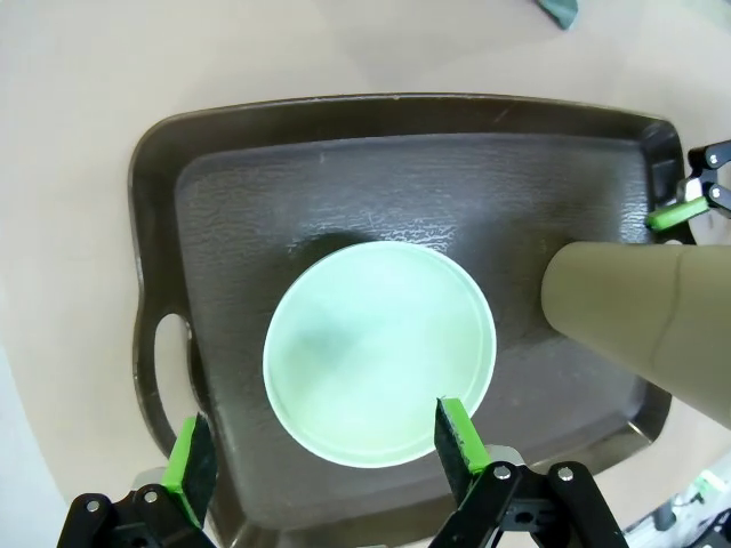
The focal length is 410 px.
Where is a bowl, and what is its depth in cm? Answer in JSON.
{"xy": [380, 351], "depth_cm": 23.8}
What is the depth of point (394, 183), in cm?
23.5
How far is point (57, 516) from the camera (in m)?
0.227
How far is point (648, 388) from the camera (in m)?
0.309
